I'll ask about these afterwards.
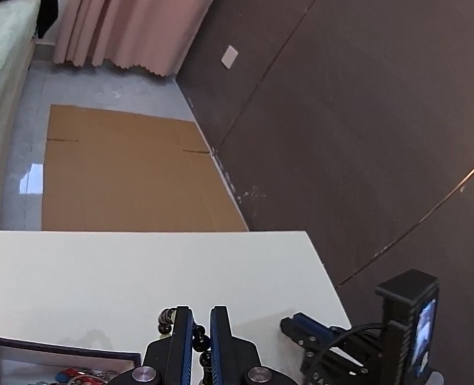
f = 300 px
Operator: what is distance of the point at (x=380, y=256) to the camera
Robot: 0.682 m
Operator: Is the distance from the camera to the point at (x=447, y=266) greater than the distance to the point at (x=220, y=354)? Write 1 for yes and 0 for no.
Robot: 1
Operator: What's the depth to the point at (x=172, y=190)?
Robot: 1.031 m
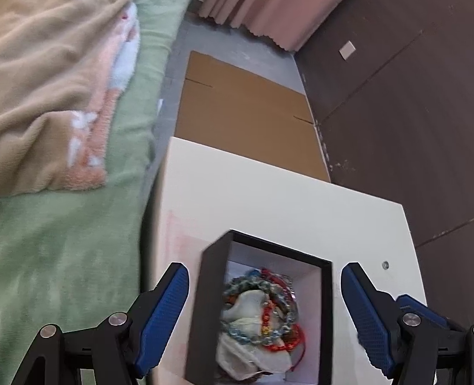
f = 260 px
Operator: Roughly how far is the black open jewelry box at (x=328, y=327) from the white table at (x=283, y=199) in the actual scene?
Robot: 0.160 m
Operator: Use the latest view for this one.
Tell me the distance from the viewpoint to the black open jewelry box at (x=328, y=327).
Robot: 0.192 m
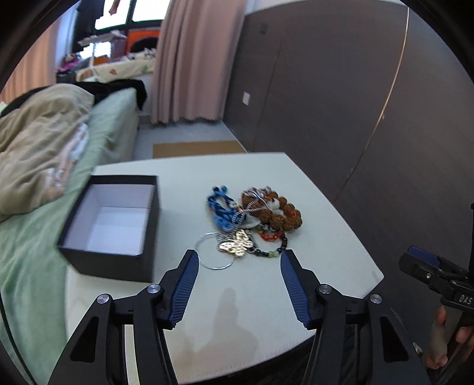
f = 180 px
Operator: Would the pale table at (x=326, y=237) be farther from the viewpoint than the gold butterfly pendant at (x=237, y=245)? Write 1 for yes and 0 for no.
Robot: 1
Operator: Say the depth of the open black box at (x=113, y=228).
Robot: 0.202 m
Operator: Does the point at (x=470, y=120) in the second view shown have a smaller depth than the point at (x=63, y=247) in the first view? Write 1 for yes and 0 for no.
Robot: 0
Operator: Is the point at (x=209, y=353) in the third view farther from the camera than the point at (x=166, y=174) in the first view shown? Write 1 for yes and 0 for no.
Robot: 0
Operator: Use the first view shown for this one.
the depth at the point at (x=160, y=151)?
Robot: 1.152 m
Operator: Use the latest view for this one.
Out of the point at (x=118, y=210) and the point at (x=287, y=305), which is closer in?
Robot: the point at (x=287, y=305)
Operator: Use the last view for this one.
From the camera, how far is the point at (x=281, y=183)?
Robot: 0.346 m
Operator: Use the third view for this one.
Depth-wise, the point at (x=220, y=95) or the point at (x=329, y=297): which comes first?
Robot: the point at (x=329, y=297)
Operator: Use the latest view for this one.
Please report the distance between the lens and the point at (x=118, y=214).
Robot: 0.220 m
